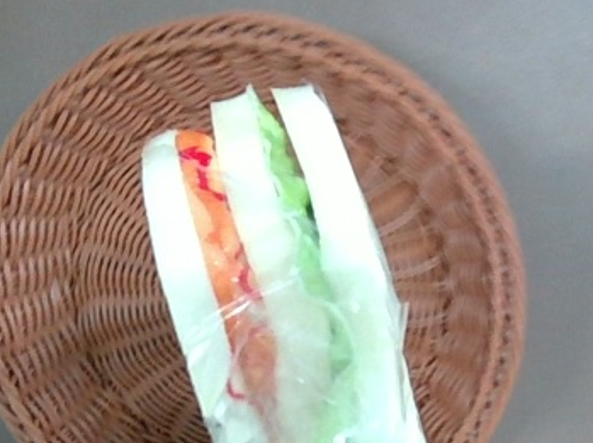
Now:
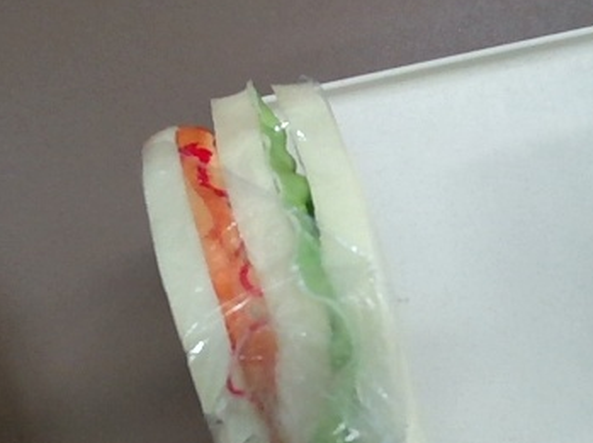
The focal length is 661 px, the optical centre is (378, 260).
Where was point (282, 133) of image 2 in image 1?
moved
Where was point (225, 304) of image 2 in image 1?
moved
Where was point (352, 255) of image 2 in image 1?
moved
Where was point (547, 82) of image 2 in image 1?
out of view
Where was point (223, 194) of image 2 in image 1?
moved
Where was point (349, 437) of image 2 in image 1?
moved
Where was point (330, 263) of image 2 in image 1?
moved
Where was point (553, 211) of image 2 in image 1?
out of view
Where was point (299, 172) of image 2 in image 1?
moved
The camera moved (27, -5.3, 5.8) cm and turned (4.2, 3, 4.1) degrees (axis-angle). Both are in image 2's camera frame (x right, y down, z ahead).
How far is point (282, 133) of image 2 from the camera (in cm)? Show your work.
Match in image 1: it moved, so can't triangulate
Depth by eye ~ 16.0 cm
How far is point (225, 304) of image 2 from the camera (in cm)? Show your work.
Match in image 1: it moved, so can't triangulate
Depth by eye ~ 13.5 cm
